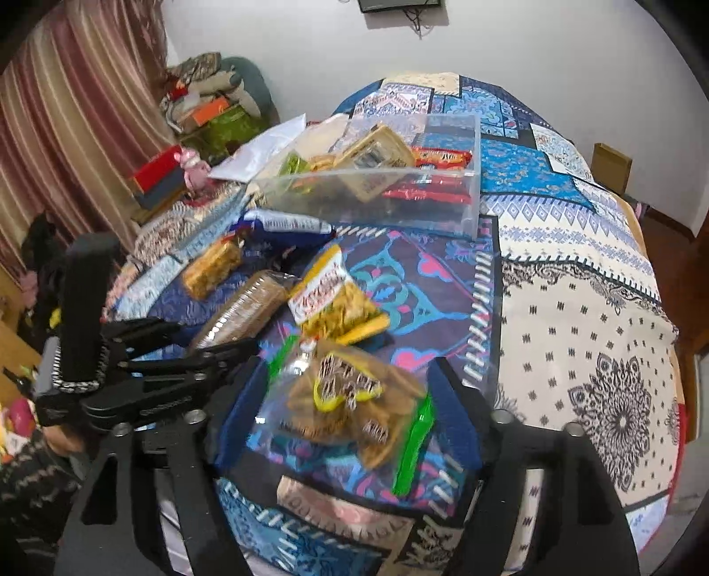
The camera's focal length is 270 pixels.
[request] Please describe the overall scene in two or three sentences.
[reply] Several packaged snacks lie on a surface covered with a patterned, patchwork-style cloth, and a clear open bin behind them holds more packets. Black gripper jaws with blue inner pads extend from the bottom of the view, and another dark gripper device is visible on the left. In the background there are a curtain, a pile of assorted items and a plain pale wall.
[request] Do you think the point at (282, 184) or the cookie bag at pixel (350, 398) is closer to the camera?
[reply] The cookie bag at pixel (350, 398)
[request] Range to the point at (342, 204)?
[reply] ~0.281 metres
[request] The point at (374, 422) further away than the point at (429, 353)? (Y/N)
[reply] N
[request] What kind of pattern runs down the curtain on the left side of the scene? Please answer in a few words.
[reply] Vertical stripes
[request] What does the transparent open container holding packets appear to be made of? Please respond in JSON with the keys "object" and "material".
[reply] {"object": "transparent open container", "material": "clear plastic"}
